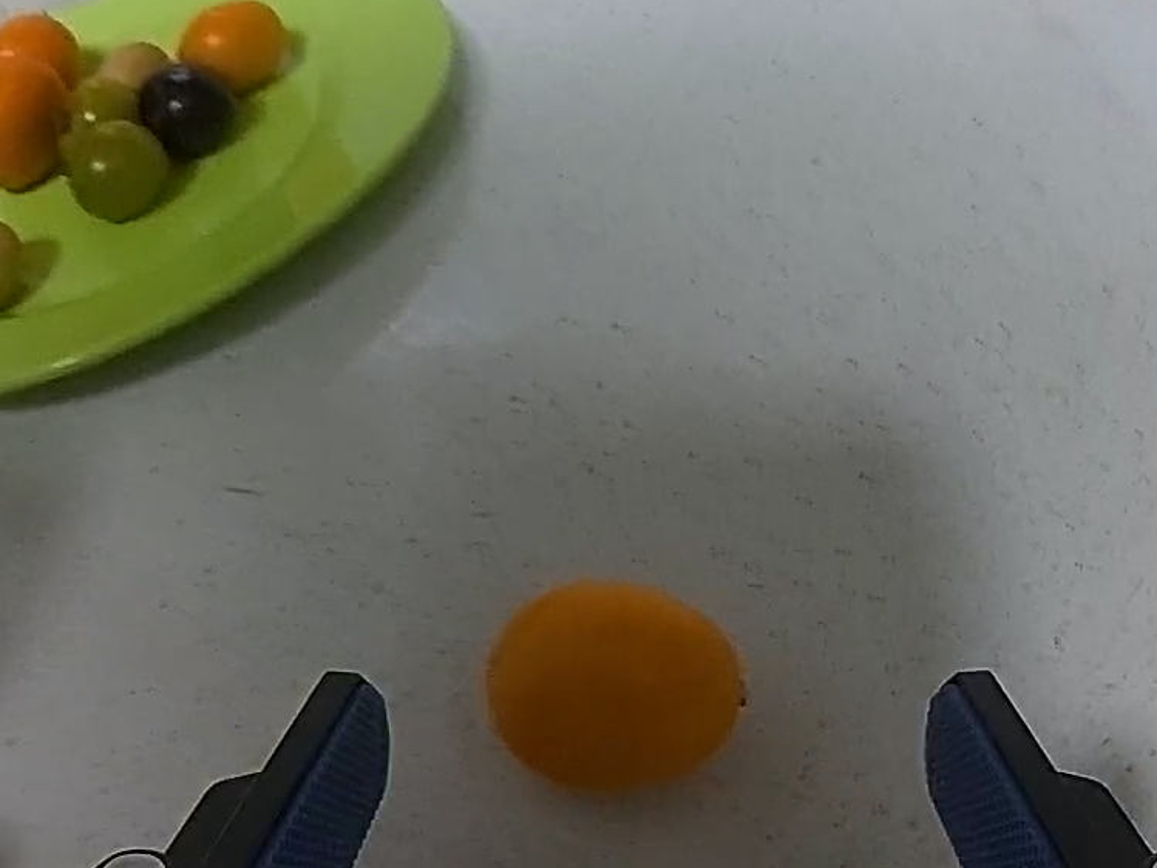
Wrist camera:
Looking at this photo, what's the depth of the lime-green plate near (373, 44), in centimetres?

26.6 cm.

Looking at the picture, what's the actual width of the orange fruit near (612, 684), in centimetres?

3.8 cm.

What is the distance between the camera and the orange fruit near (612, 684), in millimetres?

129 mm.

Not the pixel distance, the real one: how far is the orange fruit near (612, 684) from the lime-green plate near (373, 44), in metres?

0.220 m.

